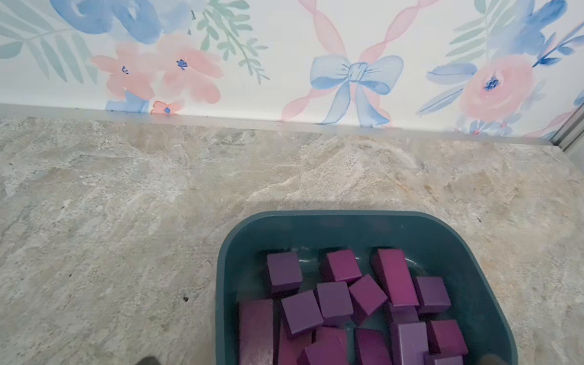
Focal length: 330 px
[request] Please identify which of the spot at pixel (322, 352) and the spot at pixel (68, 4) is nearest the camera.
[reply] the spot at pixel (322, 352)
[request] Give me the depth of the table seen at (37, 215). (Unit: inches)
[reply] 13 in
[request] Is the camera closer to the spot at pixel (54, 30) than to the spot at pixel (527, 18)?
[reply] yes
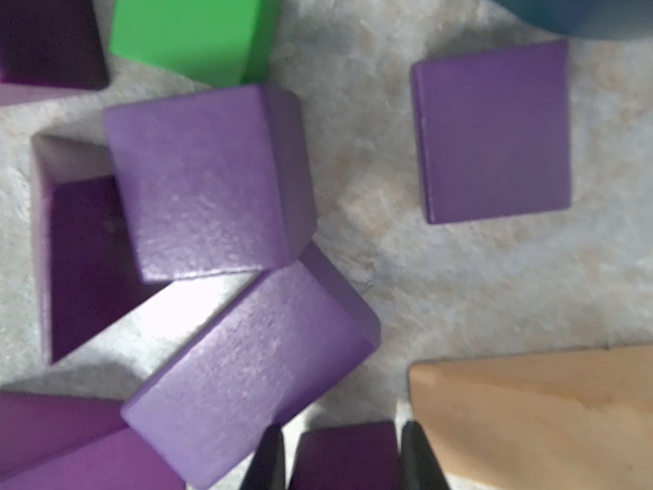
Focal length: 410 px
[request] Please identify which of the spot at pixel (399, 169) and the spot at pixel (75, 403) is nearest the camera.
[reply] the spot at pixel (399, 169)
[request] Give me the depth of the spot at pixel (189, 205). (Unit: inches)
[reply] 3 in
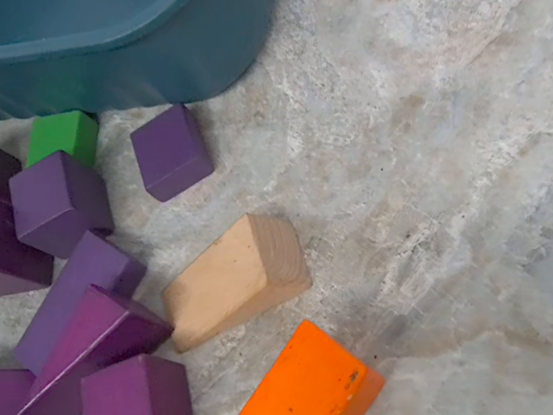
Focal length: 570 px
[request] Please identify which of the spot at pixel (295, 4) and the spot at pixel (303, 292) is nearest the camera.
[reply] the spot at pixel (303, 292)
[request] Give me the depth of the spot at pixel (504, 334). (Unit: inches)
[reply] 8 in
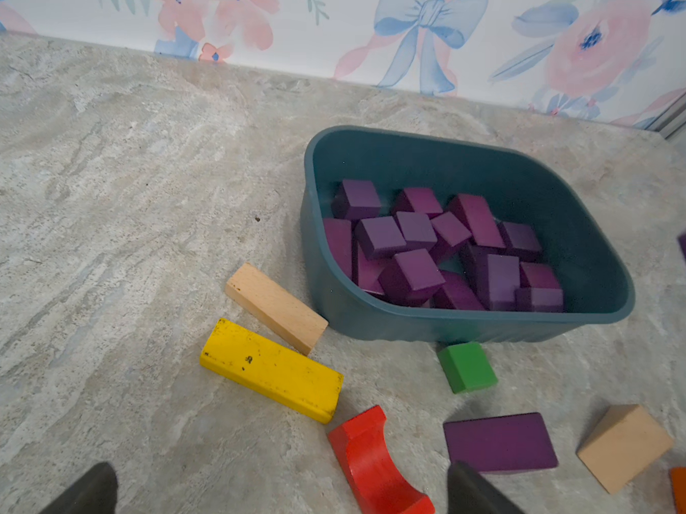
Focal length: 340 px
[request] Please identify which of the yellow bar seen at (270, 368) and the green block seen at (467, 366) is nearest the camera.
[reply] the yellow bar
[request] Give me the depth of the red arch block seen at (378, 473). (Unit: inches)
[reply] 8 in
